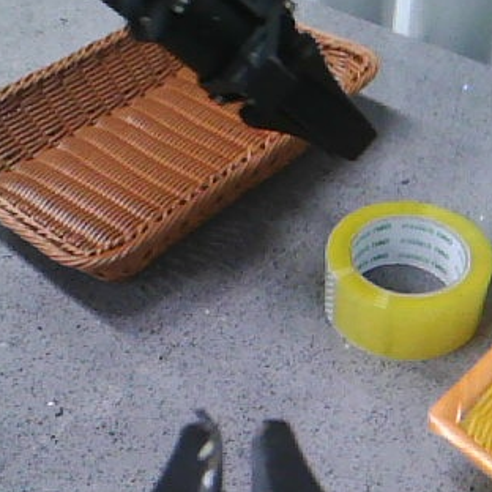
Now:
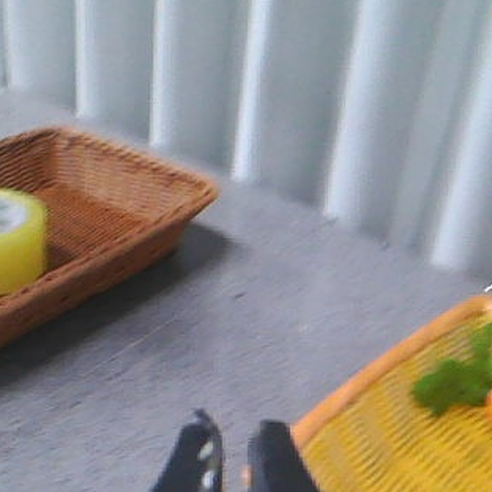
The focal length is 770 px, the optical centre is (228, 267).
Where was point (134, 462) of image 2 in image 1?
[308, 378]
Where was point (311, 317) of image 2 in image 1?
[490, 205]
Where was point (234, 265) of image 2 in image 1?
[399, 144]
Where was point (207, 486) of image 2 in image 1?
on the gripper
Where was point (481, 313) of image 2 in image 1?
out of view
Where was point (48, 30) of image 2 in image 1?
out of view
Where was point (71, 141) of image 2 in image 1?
hidden
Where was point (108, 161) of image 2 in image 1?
hidden
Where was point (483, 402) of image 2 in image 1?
out of view
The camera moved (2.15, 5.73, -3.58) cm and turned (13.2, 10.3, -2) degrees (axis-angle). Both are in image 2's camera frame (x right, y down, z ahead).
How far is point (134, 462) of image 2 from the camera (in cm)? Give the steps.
Match in image 1: (308, 378)
Lens distortion: small
With the camera's turn undone = (308, 378) rotated by (-13.2, -10.3, 2) degrees = (162, 569)
Shift in y = 569 - 462 = 107 px
Pixels from centre = 569 - 267 = 302 px
Depth = (focal length × move down - pixels from centre × move ahead) / shift = (770 × 5.73 - 302 × (-3.58)) / 107 = (4412.1 - (-1081.16)) / 107 = 5493.26 / 107 = 51.3 cm
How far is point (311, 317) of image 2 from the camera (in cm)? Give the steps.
Match in image 1: (490, 205)
Lens distortion: small
With the camera's turn undone = (490, 205) rotated by (-13.2, -10.3, 2) degrees = (343, 389)
Shift in y = 389 - 317 = 72 px
Pixels from centre = 389 - 267 = 122 px
Depth = (focal length × move down - pixels from centre × move ahead) / shift = (770 × 5.73 - 122 × (-3.58)) / 72 = (4412.1 - (-436.76)) / 72 = 4848.86 / 72 = 67.3 cm
